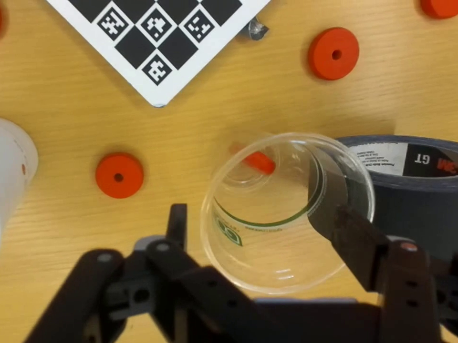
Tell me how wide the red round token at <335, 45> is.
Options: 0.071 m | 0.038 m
0.038 m

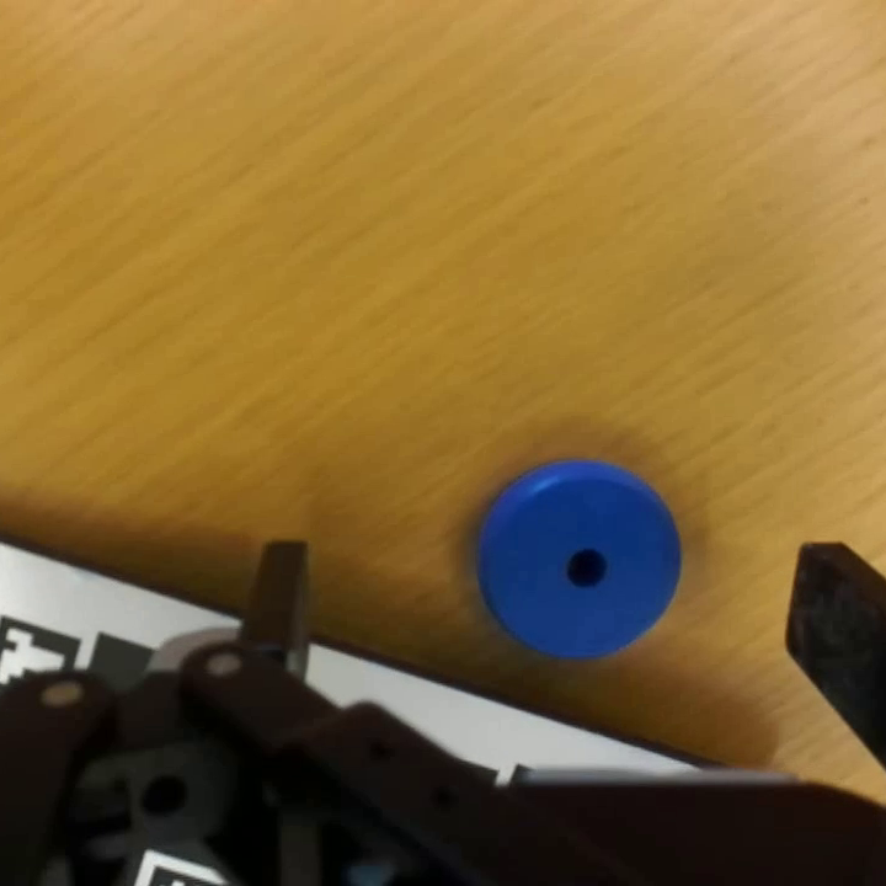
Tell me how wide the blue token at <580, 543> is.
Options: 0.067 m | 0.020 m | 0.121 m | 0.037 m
0.037 m

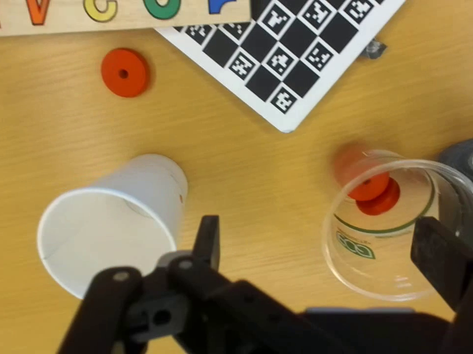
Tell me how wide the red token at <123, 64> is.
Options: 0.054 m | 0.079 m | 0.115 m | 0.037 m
0.037 m

